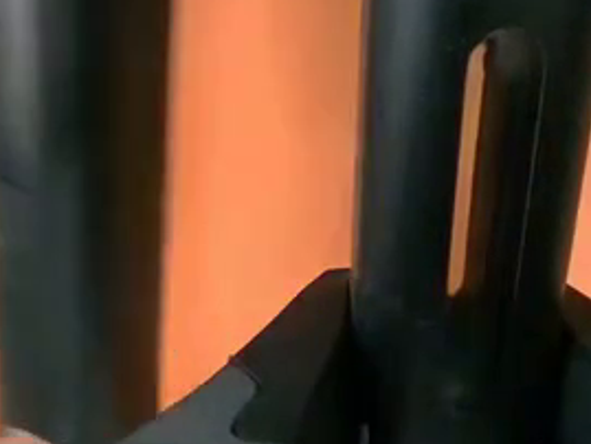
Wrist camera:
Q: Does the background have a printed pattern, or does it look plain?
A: It looks plain, with no printed pattern.
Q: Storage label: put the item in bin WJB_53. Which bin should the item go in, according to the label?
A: The item should go in bin WJB_53.
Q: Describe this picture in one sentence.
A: A close-up shows two dark upright shapes, the right one with a long narrow slot, in front of a plain orange background, with black and grey parts along the bottom.
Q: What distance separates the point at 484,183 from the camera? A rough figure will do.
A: 3 inches
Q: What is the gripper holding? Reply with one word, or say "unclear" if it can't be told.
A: Unclear
